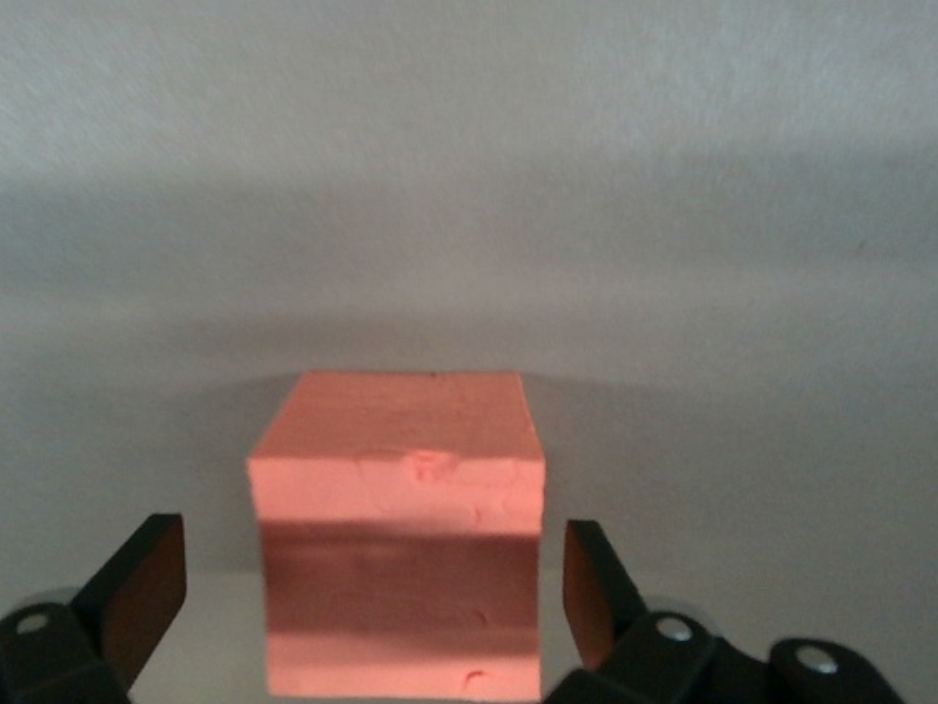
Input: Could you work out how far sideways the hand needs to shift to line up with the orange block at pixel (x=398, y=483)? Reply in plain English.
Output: Lining my fingers up with the orange block takes a sideways move of 0.7 cm to the right.
